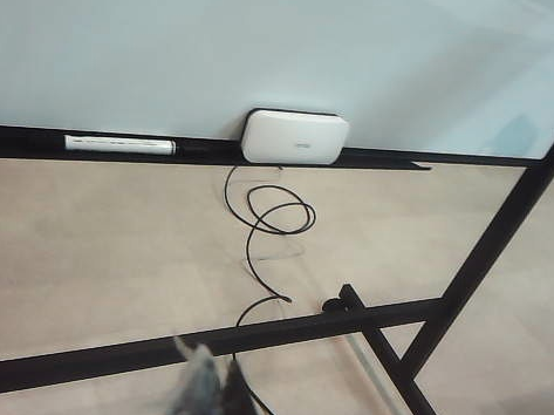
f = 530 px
How far must the end effector move forward until its tips are level with the board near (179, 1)? In cm, please. Answer in JSON.
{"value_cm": 43.0}

lateral offset of the board from the gripper fingers? In cm, please. Answer in JSON. Count right as positive.
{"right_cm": -7.7}

